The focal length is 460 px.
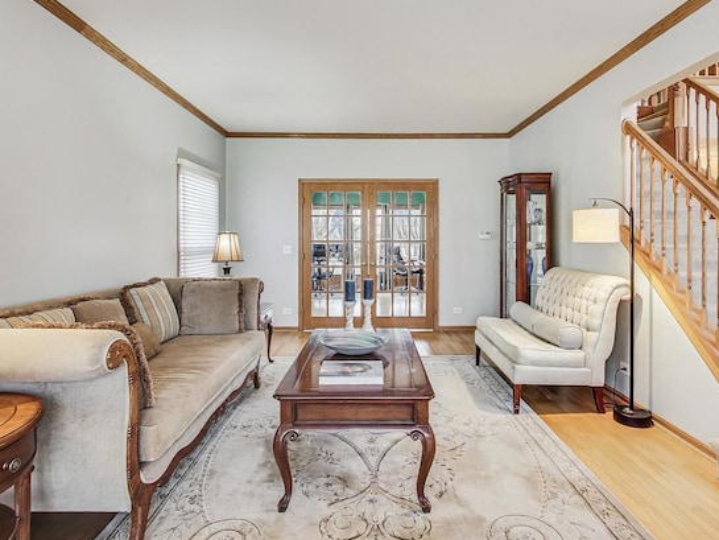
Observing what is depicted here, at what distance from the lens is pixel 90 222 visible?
3197 mm

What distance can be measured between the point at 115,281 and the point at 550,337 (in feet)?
10.9

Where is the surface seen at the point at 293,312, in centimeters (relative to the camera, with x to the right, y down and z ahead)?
(-89, 57, 622)

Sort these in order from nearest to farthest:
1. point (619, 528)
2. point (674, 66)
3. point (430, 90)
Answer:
point (619, 528)
point (674, 66)
point (430, 90)

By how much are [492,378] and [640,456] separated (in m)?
1.56

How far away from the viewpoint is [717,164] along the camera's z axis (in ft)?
13.1

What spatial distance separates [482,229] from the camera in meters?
6.14

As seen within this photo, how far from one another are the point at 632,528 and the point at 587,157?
3110 millimetres

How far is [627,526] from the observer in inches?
76.9

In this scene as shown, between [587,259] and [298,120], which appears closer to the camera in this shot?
[587,259]

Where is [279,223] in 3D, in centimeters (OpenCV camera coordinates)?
(-107, -62, 616)

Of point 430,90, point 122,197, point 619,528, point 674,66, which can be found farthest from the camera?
point 430,90

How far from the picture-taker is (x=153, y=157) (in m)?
4.11

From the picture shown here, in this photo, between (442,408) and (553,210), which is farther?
(553,210)

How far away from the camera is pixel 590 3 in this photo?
273cm

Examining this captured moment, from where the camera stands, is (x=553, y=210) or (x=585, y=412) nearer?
(x=585, y=412)

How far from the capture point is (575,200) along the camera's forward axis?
14.1 feet

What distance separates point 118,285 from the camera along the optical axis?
355cm

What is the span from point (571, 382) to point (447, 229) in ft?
10.6

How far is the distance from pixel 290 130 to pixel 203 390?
4163 millimetres

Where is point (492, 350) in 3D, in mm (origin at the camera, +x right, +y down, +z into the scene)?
(1131, 682, 3867)

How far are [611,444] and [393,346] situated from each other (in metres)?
1.46

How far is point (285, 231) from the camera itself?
6.16 m
